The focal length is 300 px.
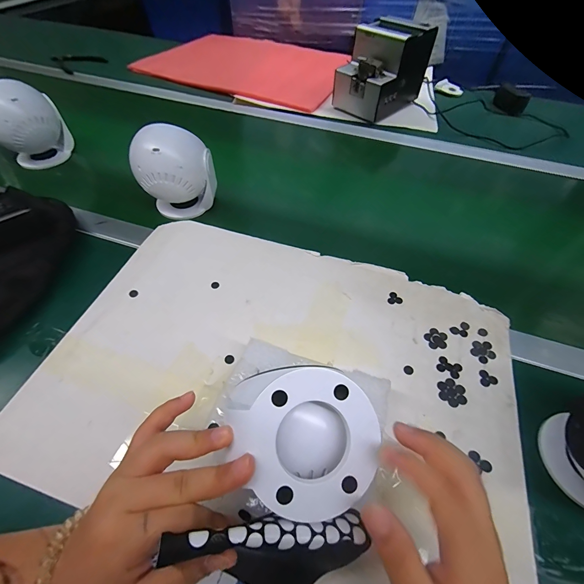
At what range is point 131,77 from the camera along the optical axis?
81.9 centimetres

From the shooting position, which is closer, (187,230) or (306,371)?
(306,371)

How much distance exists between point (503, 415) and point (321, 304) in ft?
0.73

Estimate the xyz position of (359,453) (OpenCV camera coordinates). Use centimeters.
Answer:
(4.2, 10.0, 18.8)

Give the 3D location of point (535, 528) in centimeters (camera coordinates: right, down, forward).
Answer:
(20.6, 20.0, 25.7)

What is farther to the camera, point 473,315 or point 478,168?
point 478,168

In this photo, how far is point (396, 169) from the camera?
3.887 feet

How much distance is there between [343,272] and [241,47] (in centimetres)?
90.8

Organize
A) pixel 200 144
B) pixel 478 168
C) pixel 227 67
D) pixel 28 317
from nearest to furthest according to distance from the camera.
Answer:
pixel 28 317 → pixel 200 144 → pixel 227 67 → pixel 478 168

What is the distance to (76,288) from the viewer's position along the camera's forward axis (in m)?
0.38

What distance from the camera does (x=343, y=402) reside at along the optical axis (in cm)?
19.3

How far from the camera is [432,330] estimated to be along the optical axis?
367mm

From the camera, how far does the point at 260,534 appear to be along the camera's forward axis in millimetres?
161

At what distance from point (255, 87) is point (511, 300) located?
0.97 meters

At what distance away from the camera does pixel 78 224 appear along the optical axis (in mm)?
466

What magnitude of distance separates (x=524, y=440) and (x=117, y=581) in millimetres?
351

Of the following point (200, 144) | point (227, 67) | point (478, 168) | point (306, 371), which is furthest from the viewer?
point (478, 168)

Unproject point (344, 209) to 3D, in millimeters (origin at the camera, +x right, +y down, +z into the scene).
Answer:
(231, -361, 1334)

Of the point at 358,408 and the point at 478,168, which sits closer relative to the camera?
the point at 358,408

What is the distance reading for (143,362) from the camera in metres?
0.34

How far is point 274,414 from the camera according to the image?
18.5 cm

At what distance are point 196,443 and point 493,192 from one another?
50.46 inches

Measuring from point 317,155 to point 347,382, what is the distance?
1171mm
